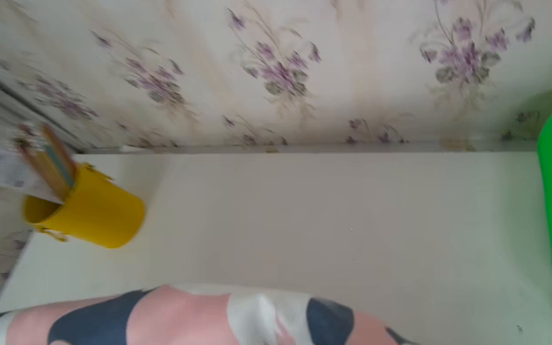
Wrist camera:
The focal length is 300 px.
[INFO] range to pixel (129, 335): 12.5 cm
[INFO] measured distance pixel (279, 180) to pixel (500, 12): 34.4 cm
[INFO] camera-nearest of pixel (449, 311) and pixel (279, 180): pixel (449, 311)
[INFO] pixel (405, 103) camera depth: 40.2 cm
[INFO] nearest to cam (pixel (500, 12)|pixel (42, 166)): pixel (500, 12)
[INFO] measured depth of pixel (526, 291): 28.2 cm
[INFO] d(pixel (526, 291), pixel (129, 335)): 37.9 cm
